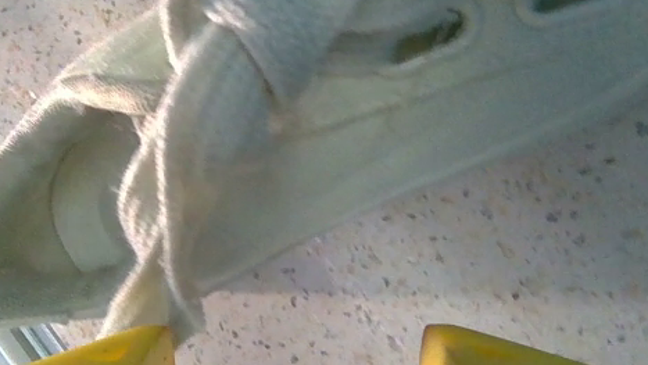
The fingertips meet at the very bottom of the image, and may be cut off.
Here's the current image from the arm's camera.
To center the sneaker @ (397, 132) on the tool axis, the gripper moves 0.9 inches to the right and 1.0 inches up.
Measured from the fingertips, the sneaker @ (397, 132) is 2.0 inches away.
